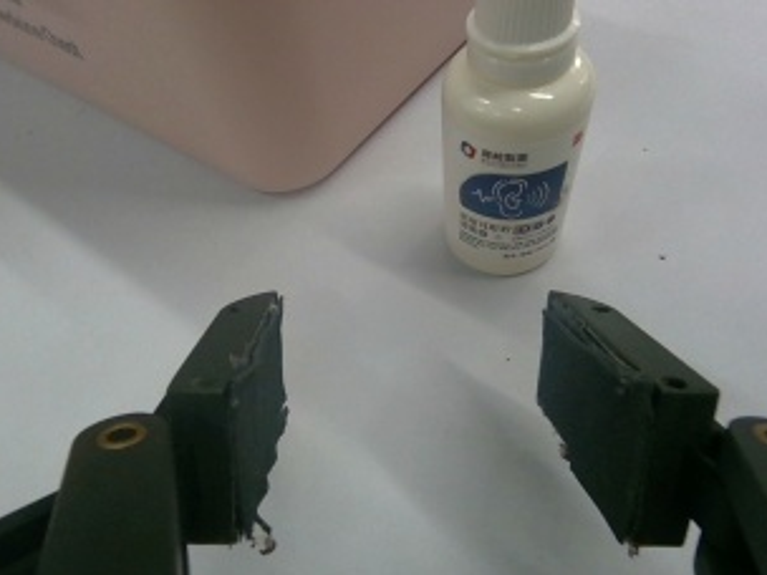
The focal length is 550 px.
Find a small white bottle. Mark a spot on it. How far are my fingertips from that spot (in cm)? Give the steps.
Where the fingertips would meet: pixel (408, 334), depth ~ 11.2 cm
Small white bottle: pixel (521, 79), depth ~ 10.0 cm
Forward = object depth - fingertip depth = 10.0 - 11.2 = -1.2 cm
Right of the fingertips ~ 2.0 cm
Down from the fingertips ~ -4.7 cm
Total distance = sqrt(forward**2 + right**2 + down**2) = sqrt((-1.2)**2 + 2.0**2 + (-4.7)**2) = 5.2 cm
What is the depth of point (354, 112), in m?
0.16
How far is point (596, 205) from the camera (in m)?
0.15
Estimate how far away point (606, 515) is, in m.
0.08
